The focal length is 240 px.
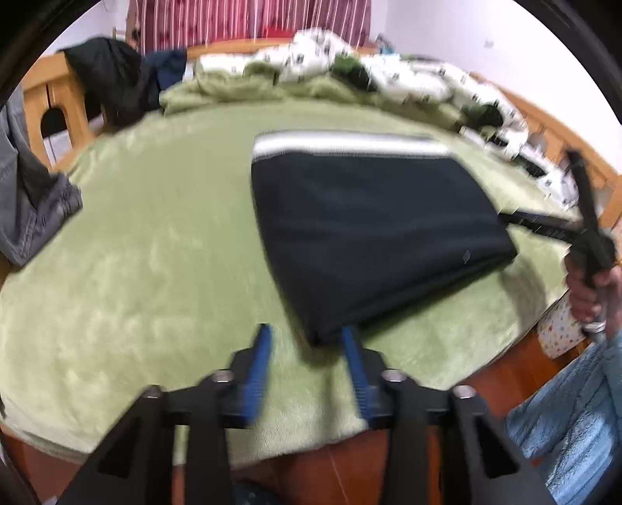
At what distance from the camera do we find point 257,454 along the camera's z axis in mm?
120

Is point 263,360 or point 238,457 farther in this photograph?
point 238,457

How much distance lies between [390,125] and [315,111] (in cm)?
22.0

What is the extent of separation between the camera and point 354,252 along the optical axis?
173 mm

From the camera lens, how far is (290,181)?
0.785 feet

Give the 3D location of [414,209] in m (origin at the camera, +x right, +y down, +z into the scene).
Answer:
(0.111, -0.062, 0.225)

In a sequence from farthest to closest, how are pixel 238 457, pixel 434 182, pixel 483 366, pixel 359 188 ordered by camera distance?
pixel 434 182 > pixel 359 188 > pixel 483 366 > pixel 238 457

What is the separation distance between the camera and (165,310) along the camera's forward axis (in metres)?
0.167

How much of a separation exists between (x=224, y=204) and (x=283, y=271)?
5.43 inches

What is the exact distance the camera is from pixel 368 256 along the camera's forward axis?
169 mm

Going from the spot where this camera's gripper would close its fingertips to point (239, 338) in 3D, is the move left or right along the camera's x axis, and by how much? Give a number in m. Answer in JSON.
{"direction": "left", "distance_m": 0.049}

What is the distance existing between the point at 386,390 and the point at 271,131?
51.2 centimetres

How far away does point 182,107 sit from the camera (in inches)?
23.08

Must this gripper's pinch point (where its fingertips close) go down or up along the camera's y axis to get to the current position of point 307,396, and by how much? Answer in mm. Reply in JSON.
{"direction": "down", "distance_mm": 50}

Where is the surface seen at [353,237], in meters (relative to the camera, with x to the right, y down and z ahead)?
(0.036, -0.026, 0.185)

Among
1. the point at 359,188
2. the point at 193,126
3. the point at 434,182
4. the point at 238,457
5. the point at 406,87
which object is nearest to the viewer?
the point at 238,457

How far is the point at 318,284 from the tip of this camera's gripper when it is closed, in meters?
0.036

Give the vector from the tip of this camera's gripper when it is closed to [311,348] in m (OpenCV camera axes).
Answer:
(0.003, 0.021, 0.034)

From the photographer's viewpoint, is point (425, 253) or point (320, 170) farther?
point (320, 170)

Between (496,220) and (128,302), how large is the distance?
44.0 centimetres

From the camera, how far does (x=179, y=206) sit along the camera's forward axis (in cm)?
25.8

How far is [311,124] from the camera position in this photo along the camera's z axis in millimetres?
491

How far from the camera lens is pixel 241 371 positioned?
0.267 ft

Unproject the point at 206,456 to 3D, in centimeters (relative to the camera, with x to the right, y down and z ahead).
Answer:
(-2.5, 4.6, 4.1)

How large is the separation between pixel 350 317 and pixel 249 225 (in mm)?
150

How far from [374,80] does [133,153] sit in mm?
799

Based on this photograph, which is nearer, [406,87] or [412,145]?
[412,145]
